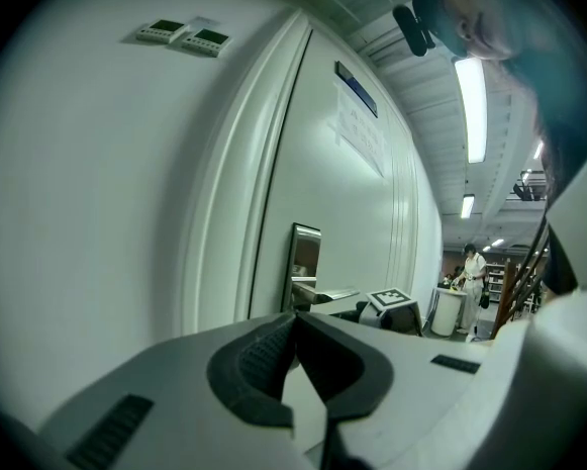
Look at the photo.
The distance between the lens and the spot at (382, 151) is 53.9 cm.
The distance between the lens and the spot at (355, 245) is 40.5 cm.
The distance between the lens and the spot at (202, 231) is 17.6 cm.
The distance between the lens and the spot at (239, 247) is 21.9 cm.
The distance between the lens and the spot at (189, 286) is 16.3 cm.
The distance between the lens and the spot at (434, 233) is 164.8 cm.
